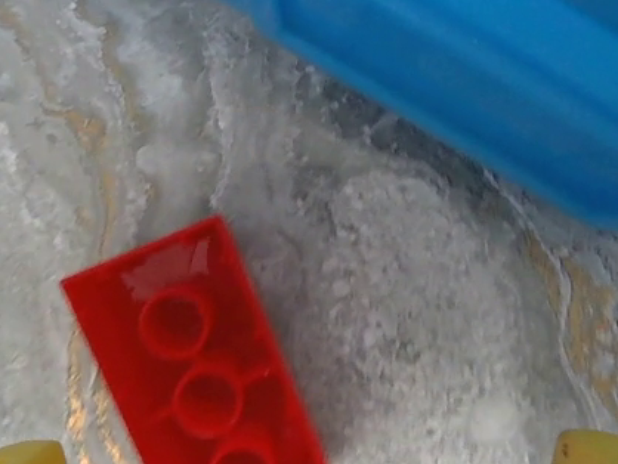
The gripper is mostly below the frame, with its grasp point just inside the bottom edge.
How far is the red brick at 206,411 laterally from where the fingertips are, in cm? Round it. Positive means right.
-2

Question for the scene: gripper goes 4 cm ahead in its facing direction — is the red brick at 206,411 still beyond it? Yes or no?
no

